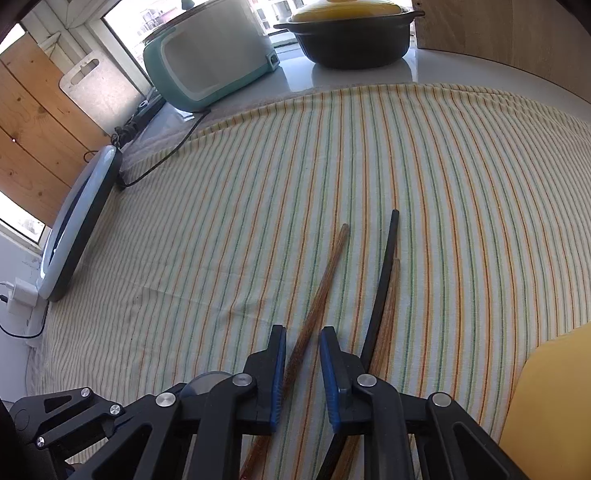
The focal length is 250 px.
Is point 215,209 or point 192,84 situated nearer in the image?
point 215,209

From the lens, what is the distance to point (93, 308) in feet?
0.63

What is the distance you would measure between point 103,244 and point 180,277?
0.16m

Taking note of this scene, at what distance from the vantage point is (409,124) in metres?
0.17

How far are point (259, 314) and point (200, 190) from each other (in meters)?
0.13

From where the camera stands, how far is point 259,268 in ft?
0.50

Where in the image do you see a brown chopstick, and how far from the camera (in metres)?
(327, 278), 0.135 metres

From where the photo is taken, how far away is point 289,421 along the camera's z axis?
0.338 ft

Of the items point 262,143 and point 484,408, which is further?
point 262,143

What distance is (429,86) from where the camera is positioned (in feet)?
0.62

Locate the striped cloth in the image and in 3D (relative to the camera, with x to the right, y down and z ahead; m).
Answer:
(256,212), at (-0.027, -0.020, 0.174)

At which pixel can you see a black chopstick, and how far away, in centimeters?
(383, 278), 12.3 centimeters

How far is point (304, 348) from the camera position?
0.12 metres

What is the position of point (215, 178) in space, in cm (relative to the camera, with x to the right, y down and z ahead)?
(-7.0, -5.6, 20.8)

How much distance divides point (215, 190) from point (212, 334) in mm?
117

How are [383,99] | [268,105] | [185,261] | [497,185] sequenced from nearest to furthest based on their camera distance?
[497,185]
[185,261]
[383,99]
[268,105]

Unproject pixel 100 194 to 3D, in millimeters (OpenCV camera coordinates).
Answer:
(-224, -60, 220)

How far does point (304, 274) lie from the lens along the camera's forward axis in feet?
0.46

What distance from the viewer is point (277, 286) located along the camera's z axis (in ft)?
0.47

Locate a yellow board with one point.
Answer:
[560, 410]

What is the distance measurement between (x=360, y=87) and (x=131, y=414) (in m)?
0.29
